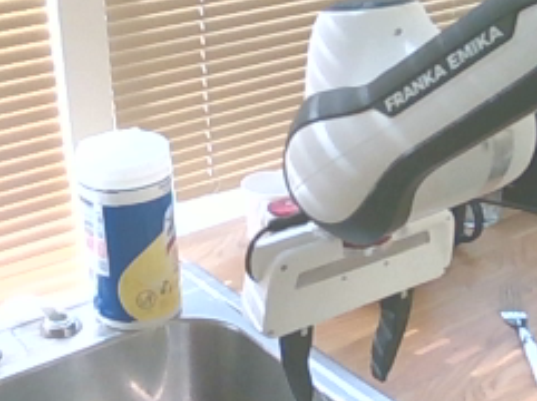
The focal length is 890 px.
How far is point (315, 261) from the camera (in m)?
0.695
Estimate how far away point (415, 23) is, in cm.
62.1
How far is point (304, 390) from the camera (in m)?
0.753
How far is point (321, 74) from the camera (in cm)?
64.9
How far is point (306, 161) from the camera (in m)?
0.552
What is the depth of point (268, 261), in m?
0.679
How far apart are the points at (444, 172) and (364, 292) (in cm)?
21.0
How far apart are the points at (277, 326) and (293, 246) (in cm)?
6.7
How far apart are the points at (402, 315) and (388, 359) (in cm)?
4.4
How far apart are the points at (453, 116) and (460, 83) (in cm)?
1.9
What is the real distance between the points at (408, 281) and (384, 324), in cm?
5.1
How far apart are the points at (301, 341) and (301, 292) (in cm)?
5.3
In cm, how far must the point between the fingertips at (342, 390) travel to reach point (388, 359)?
5.0
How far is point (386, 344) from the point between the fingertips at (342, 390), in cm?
5.8
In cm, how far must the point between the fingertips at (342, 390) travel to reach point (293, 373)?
6.4
